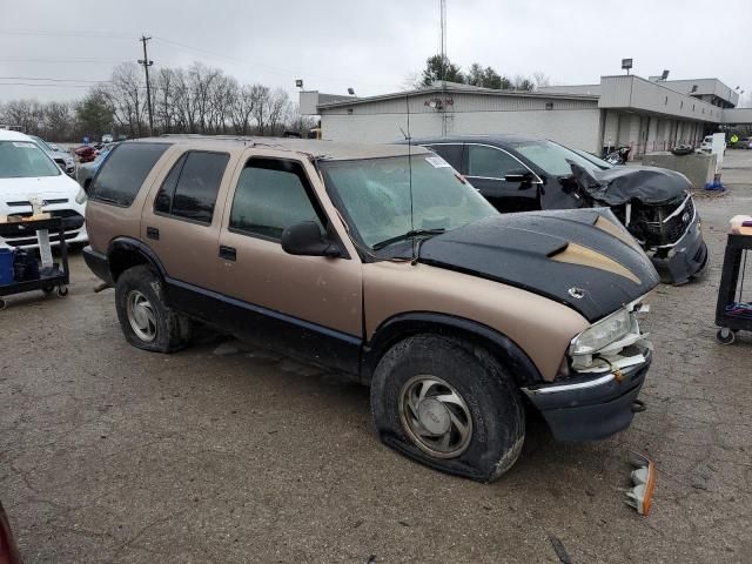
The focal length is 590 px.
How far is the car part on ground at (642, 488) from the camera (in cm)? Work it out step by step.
Edges: (645, 456), (636, 513)
True size ≈ 29.7 cm
Apparent size = sqrt((645 - 636)^2 + (513 - 456)^2) = 58 px
Distance = focal length * true size / apparent size = 590 * 29.7 / 58 = 302.1 cm
